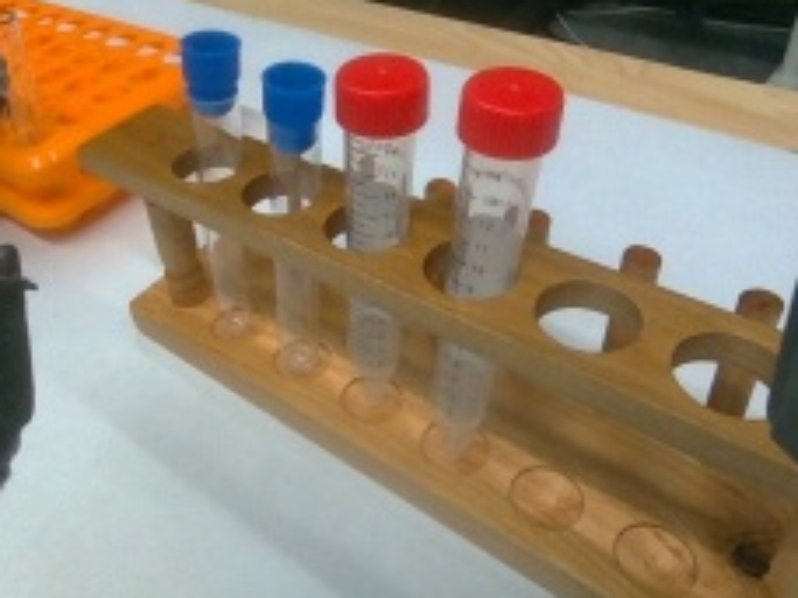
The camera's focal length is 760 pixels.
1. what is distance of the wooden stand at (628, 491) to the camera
0.208 meters
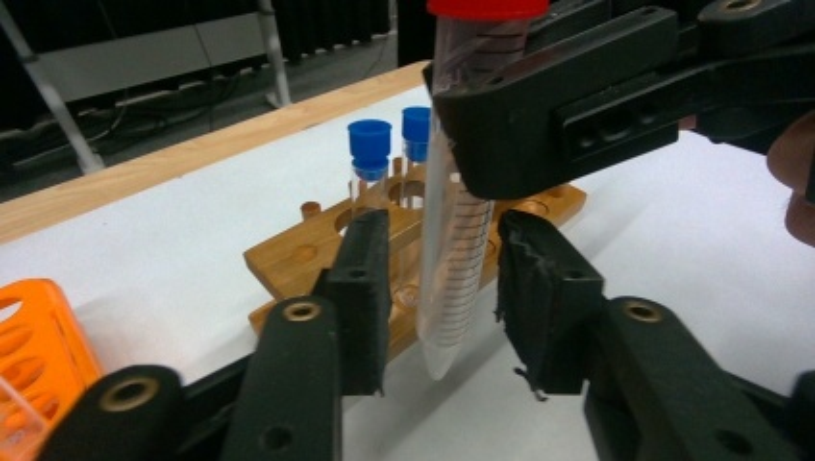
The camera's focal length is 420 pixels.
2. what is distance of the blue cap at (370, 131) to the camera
0.154 meters
